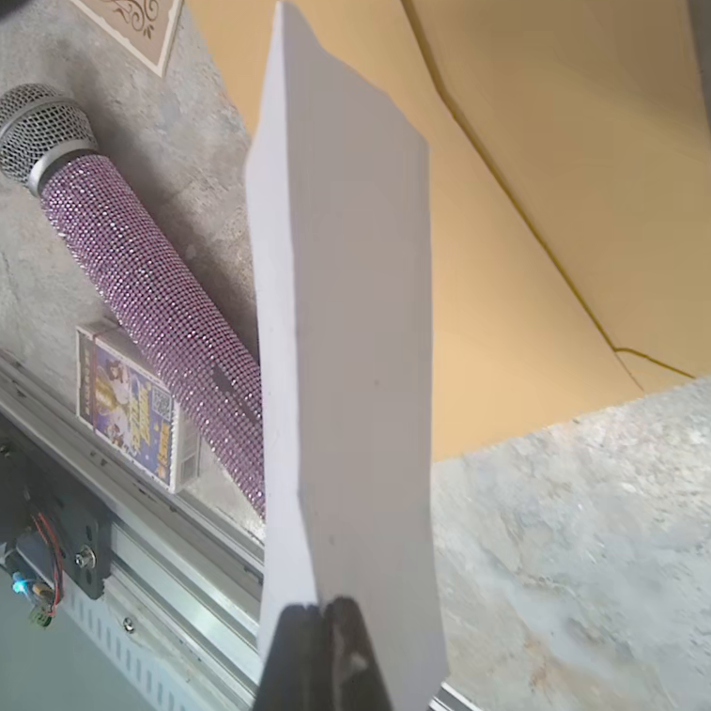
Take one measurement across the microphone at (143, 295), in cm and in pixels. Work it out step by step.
Real size ≈ 4.0 cm
Edge pixels: (116, 317), (185, 265)
Size in pixels = √((185 - 116)² + (317 - 265)²) = 86 px
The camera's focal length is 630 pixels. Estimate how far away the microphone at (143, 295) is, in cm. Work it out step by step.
Depth = focal length × real size / size in pixels = 630 × 4.0 / 86 = 29.3 cm
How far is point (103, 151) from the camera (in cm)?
34.8
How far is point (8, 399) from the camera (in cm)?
47.2
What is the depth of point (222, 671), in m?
0.363
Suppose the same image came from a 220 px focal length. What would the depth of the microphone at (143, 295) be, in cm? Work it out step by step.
Depth = focal length × real size / size in pixels = 220 × 4.0 / 86 = 10.2 cm
